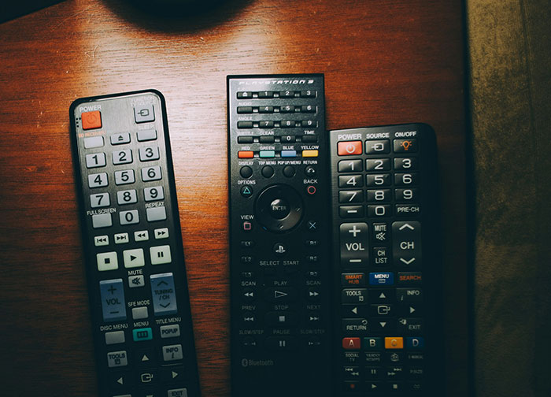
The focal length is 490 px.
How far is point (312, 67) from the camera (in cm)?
27.4
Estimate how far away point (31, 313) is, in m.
0.273
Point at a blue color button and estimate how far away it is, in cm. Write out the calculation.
Position in the image: (112, 300)
Opposite edges: (110, 280), (115, 320)
Apparent span = sqrt((115 - 110)^2 + (320 - 280)^2) = 40 px
Actual span: about 2.2 cm
Distance = focal length * actual span / apparent span = 490 * 2.2 / 40 = 26.9 cm
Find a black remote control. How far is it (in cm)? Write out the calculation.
Position in the image: (386, 261)
Opposite edges: (383, 128), (390, 393)
Apparent span = sqrt((390 - 383)^2 + (393 - 128)^2) = 265 px
Actual span: about 13.4 cm
Distance = focal length * actual span / apparent span = 490 * 13.4 / 265 = 24.8 cm
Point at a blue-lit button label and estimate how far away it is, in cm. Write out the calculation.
Position in the image: (163, 294)
Opposite edges: (161, 273), (165, 313)
Apparent span = sqrt((165 - 161)^2 + (313 - 273)^2) = 40 px
Actual span: about 2.1 cm
Distance = focal length * actual span / apparent span = 490 * 2.1 / 40 = 25.7 cm
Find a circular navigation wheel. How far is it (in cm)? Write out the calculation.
Position in the image: (279, 208)
Opposite edges: (265, 227), (293, 188)
Apparent span = sqrt((293 - 265)^2 + (227 - 188)^2) = 48 px
Actual span: about 2.5 cm
Distance = focal length * actual span / apparent span = 490 * 2.5 / 48 = 25.5 cm
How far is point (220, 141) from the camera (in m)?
0.274
